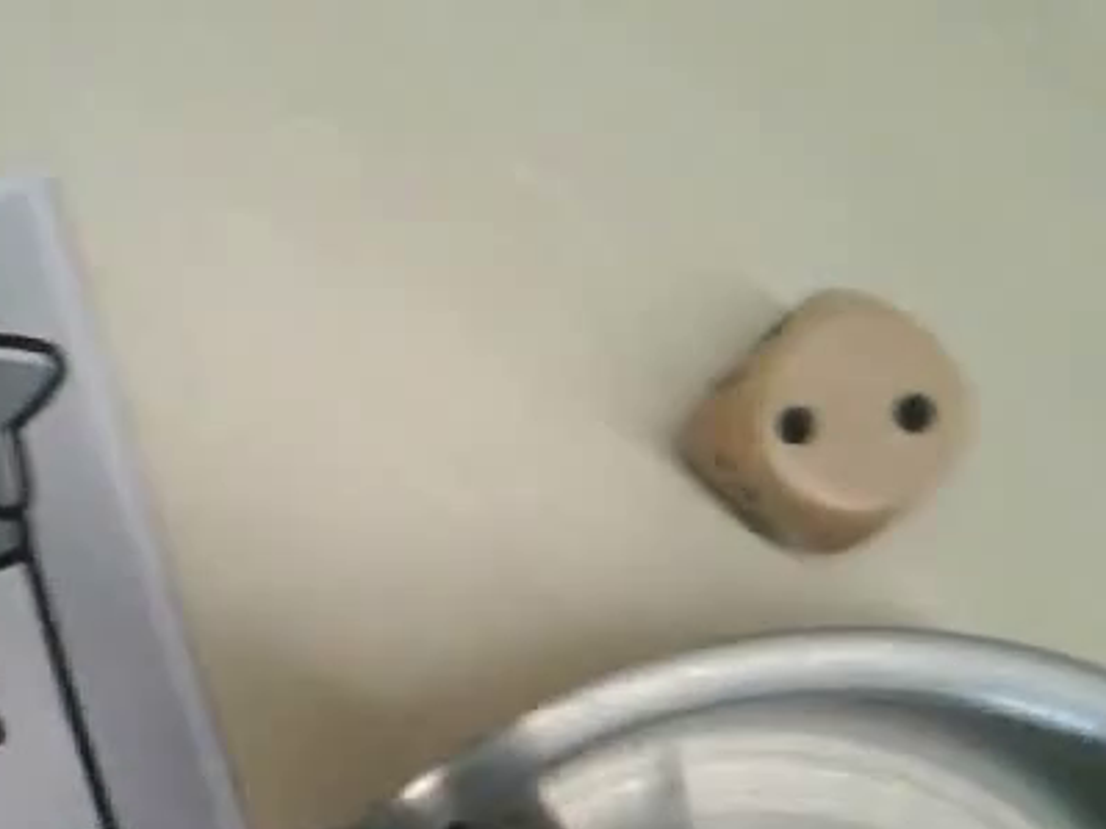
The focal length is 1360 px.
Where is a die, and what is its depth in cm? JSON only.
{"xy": [827, 420], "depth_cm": 18.7}
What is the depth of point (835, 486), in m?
0.187
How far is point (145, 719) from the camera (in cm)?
21.7
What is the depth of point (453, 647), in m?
0.217
